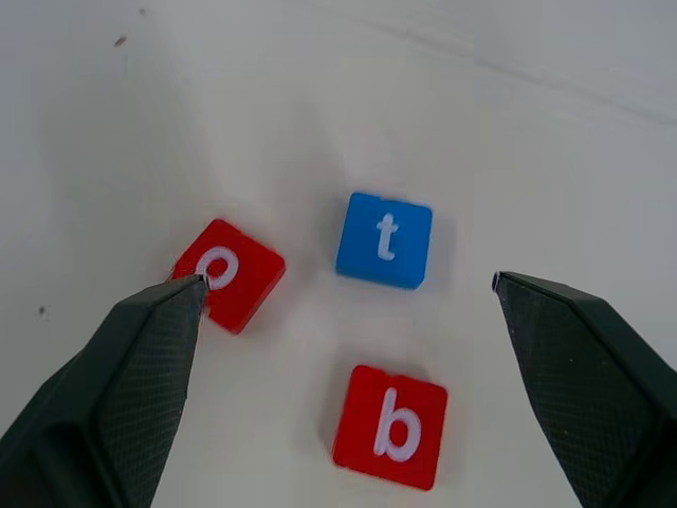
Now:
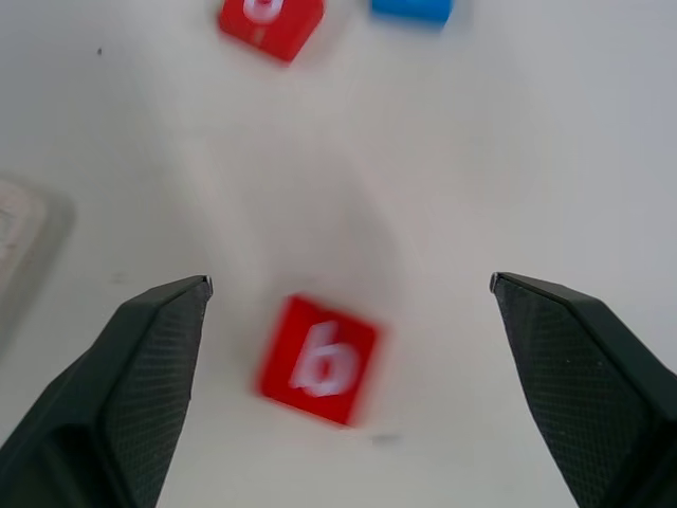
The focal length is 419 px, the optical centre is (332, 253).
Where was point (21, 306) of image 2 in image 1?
out of view
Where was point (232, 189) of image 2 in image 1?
hidden
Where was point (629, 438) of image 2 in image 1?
on the gripper
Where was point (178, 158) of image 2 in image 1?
hidden
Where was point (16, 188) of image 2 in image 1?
out of view
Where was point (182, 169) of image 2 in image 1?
hidden
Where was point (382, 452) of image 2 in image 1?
out of view
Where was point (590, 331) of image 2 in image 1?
on the gripper
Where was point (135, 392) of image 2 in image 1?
on the gripper
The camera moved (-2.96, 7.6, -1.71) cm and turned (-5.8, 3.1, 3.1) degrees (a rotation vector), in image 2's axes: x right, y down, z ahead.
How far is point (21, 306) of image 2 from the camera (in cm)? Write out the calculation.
Same point in image 1: out of view, so can't triangulate
Depth: about 15.5 cm
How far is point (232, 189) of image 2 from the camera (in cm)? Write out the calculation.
Same point in image 1: hidden, so can't triangulate
Depth: about 17.1 cm
